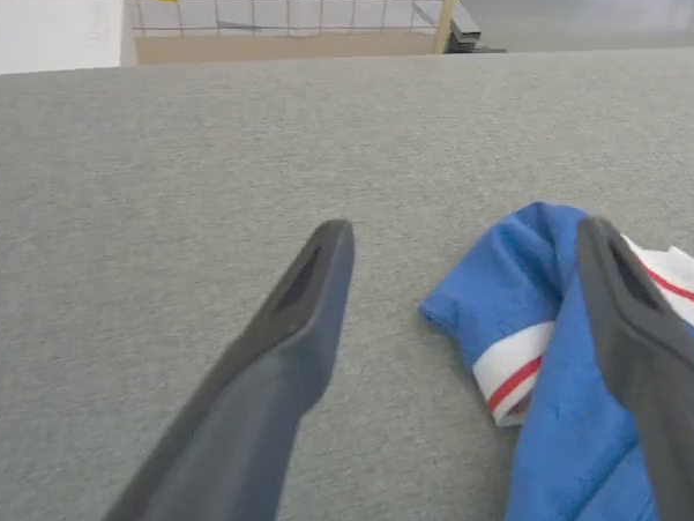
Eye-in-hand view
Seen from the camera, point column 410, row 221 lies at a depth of 26.8cm.
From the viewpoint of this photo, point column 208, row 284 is 23.9cm away.
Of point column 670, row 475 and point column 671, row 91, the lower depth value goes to point column 670, row 475.
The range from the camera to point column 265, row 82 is 33.4cm.
